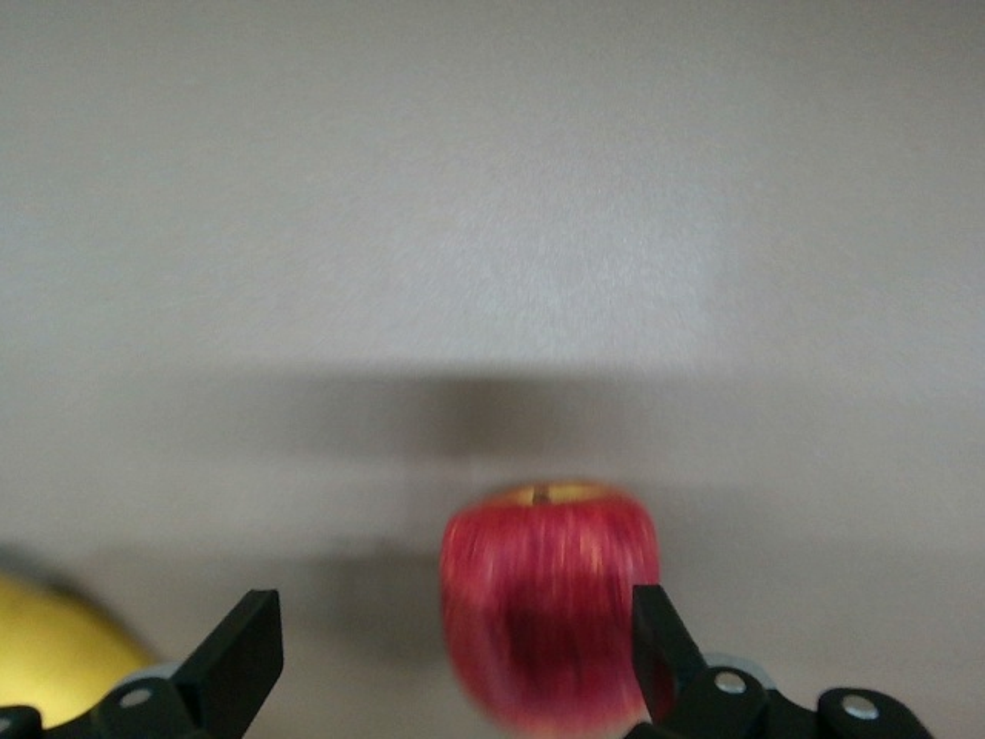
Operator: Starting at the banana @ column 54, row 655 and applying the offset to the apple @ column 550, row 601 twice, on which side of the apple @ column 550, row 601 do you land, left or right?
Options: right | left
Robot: right
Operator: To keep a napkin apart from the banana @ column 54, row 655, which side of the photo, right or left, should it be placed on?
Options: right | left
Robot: right
